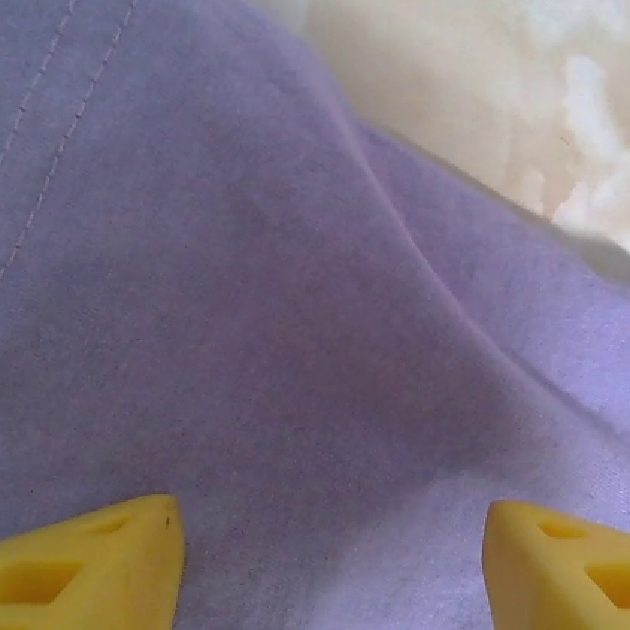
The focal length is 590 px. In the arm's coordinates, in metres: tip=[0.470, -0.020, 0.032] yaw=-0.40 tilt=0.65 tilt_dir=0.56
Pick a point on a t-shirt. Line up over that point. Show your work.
T-shirt: pixel (236, 294)
Going straight down, the gripper lands at: (303, 507)
Offset right in the image ~ -0.014 m
Offset up in the image ~ 0.038 m
Image right, in the arm's axes = (cos(yaw), sin(yaw)) = (cos(-0.40), sin(-0.40)) = (0.921, -0.389)
Image up, in the arm's axes = (-sin(yaw), cos(yaw)) = (0.389, 0.921)
Move = offset right * image right + offset up * image up = -0.014 * (0.921, -0.389) + 0.038 * (0.389, 0.921) = (0.002, 0.040) m
Goal = tip + move = (0.470, -0.020) + (0.002, 0.040) = (0.472, 0.020) m
Distance to move = sqrt(0.002**2 + 0.040**2) = 0.040 m
Lined up already (within 0.02 m)? 0.040 >= 0.02, so no
